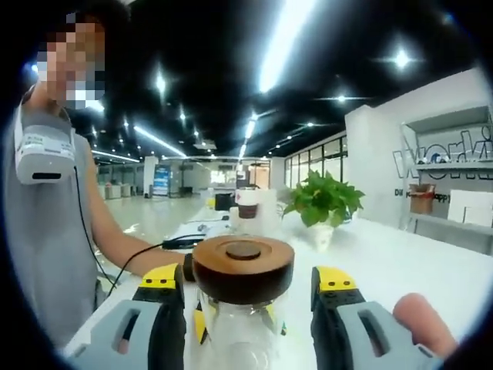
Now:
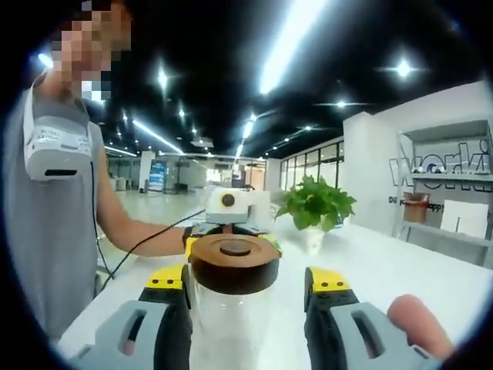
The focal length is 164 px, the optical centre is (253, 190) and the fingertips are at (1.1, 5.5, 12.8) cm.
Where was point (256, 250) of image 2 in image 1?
[266, 252]
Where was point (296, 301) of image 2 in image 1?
[301, 300]
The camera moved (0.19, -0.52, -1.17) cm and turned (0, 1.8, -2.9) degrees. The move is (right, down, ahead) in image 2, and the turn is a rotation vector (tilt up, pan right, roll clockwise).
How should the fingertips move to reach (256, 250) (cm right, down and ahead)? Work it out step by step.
Match in image 1: (266, 252)
Lens distortion: small
Corrected for the turn = (266, 252) rotated by (0, -1.8, 2.9) degrees = (258, 252)
Parallax in x = 258 - 256 = 2 px, too small to triangulate
Depth by eye ~ 12.0 cm
Right of the camera ~ 0.2 cm
Down from the camera ~ 4.6 cm
From the fingertips = (right, down, depth) - fingertips = (0.2, 4.6, 12.0) - (1.1, 5.5, 12.8) = (-0.9, -0.9, -0.8) cm
Between the fingers? yes
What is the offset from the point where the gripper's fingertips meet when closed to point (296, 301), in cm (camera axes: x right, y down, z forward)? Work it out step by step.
Match in image 1: (301, 300)
Lens distortion: too large to triangulate
Depth by eye ~ 28.1 cm
Right of the camera ~ 9.2 cm
Down from the camera ~ 23.8 cm
From the fingertips = (right, down, depth) - fingertips = (9.2, 23.8, 28.1) - (1.1, 5.5, 12.8) = (8.1, 18.3, 15.3) cm
Between the fingers? no
